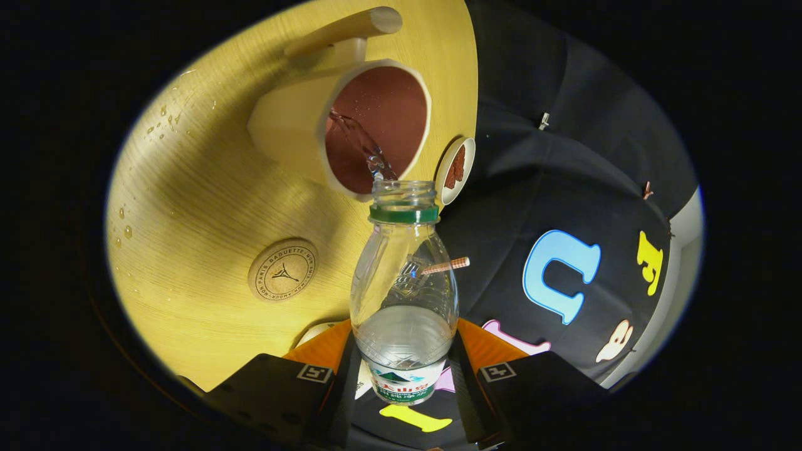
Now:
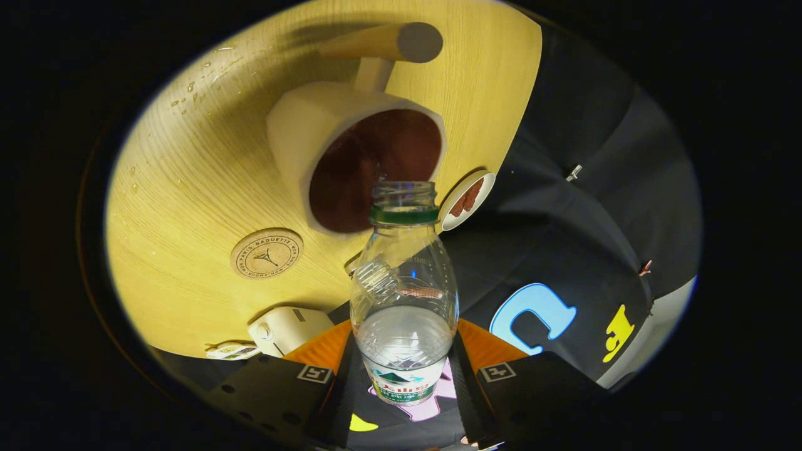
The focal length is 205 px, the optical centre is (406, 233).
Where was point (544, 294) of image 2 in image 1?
[563, 239]
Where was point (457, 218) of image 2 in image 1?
[452, 190]
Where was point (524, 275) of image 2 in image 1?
[536, 227]
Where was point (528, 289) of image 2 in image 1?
[546, 238]
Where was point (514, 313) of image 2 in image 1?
[541, 266]
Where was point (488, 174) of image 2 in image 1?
[467, 140]
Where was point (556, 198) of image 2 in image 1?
[536, 148]
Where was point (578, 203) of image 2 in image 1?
[558, 147]
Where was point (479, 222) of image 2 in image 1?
[474, 188]
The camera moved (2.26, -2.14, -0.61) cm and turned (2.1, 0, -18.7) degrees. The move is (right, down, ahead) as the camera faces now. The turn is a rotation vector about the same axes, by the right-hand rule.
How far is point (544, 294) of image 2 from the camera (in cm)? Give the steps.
Match in image 1: (563, 239)
Lens distortion: too large to triangulate
Depth ≈ 55.7 cm
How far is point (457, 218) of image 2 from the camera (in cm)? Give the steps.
Match in image 1: (452, 190)
Lens distortion: too large to triangulate
Depth ≈ 56.7 cm
